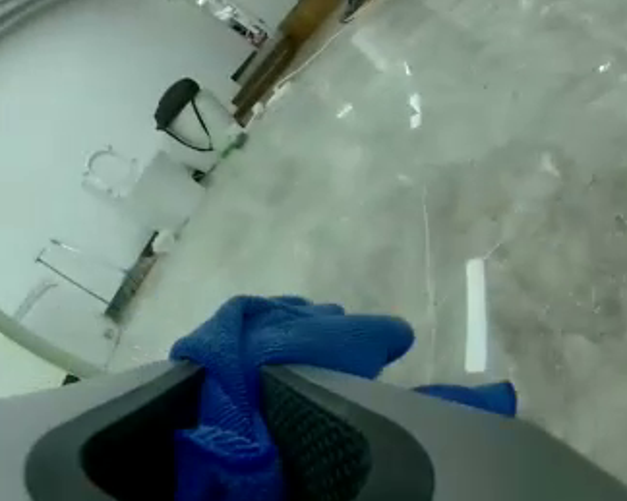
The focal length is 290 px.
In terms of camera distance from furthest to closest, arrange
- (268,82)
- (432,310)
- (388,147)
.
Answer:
(268,82) → (388,147) → (432,310)

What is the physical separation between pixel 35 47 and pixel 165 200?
2.276 meters

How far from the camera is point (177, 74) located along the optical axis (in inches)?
99.79

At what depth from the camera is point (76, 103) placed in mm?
1757

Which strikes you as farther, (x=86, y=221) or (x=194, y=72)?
(x=194, y=72)

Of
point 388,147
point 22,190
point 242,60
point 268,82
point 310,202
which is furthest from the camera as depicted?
point 242,60

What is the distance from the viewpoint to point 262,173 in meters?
0.864

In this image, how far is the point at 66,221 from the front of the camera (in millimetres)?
1613

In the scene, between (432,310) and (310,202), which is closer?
(432,310)

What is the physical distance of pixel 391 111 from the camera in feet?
1.502

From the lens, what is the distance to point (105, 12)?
79.98 inches

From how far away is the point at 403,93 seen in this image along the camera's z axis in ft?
1.494

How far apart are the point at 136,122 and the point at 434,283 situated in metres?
2.769

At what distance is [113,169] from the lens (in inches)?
59.83

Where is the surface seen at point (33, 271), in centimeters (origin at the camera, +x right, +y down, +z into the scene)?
(-184.3, 20.6, 139.9)

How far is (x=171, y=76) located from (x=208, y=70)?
51.8 cm

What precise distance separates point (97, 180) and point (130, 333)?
3.380 ft

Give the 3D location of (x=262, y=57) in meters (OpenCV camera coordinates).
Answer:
(-0.447, -1.984, 2.581)

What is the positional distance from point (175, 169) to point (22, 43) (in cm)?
228.0

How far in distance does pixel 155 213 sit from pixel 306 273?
144.0 cm

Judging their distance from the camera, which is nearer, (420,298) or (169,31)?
(420,298)

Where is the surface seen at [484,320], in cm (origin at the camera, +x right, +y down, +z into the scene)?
(12.3, 5.0, 20.4)

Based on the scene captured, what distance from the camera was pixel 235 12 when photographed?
3437mm
